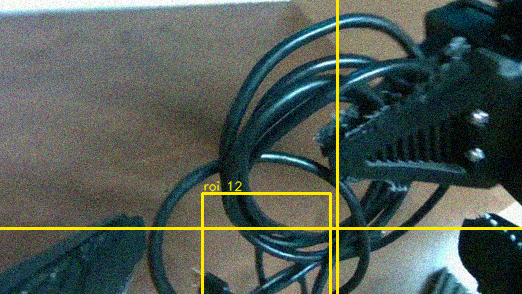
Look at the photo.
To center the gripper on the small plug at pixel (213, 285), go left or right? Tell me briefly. Left!
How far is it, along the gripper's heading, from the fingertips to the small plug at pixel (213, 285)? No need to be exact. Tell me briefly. 6 centimeters more.
